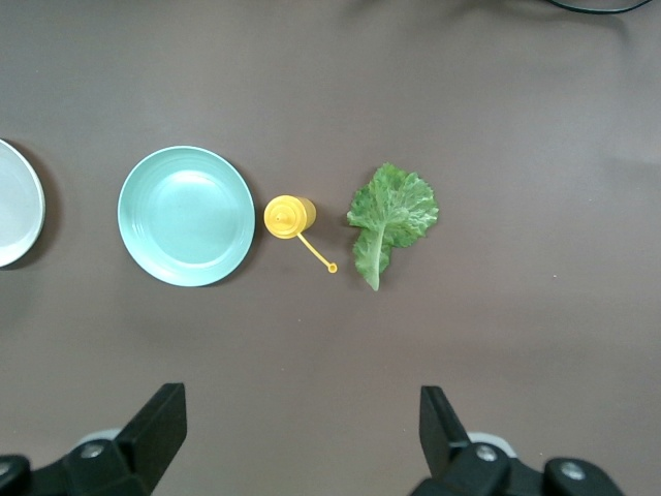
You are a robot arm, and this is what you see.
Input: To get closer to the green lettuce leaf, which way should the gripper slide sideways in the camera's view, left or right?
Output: right
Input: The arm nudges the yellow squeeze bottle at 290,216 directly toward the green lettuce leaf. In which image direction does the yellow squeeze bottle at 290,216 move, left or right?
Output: right
